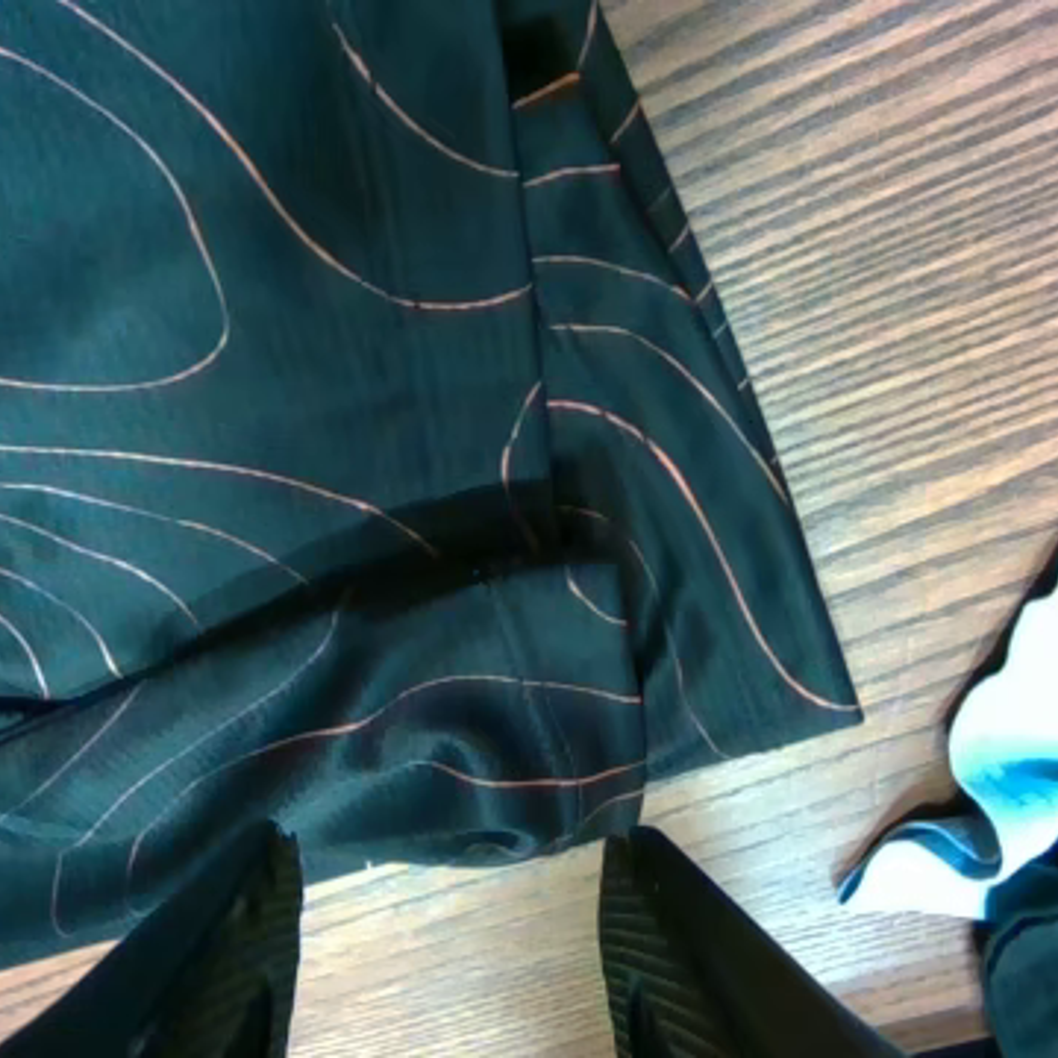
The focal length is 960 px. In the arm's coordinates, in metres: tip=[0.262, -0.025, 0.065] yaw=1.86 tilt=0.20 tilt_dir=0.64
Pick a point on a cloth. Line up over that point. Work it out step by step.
Cloth: at (151, 486)
Where the gripper would land: (418, 485)
Gap right in the picture ≈ -0.043 m
Gap up in the picture ≈ 0.000 m
Picture right, in the arm's axes = (cos(yaw), sin(yaw)) = (cos(1.86), sin(1.86)) = (-0.285, 0.958)
Picture up, in the arm's axes = (-sin(yaw), cos(yaw)) = (-0.958, -0.285)
Move = gap right × picture right + gap up × picture up = -0.043 × (-0.285, 0.958) + 0.000 × (-0.958, -0.285) = (0.012, -0.041) m
New position = tip + move = (0.262, -0.025) + (0.012, -0.041) = (0.274, -0.066) m
Length of the move = √(0.012² + (-0.041)²) = 0.043 m
Lined up to begin with (within 0.02 m)? 0.043 ≥ 0.02, so no
